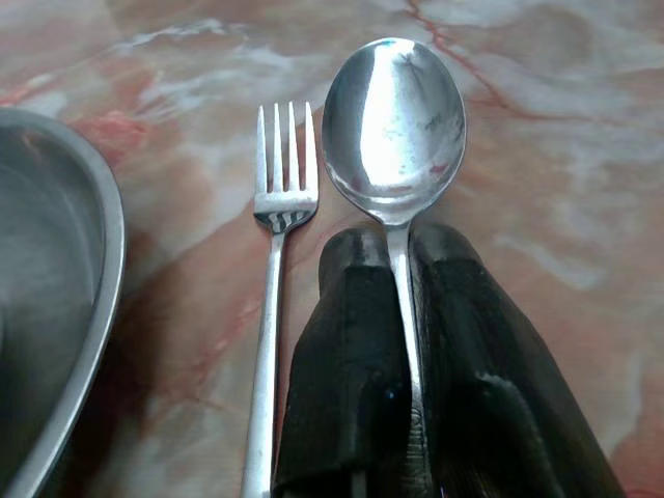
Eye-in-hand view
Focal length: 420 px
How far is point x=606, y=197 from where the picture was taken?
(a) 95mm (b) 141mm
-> (b)
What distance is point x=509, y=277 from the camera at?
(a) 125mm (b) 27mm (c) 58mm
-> (a)
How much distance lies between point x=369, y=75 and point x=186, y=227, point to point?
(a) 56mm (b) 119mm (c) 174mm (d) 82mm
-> (d)
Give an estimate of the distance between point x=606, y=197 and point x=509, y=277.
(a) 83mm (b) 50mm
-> (b)
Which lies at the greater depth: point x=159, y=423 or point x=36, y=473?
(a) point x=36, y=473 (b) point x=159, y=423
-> (b)
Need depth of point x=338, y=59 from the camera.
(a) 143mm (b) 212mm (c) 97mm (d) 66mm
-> (b)
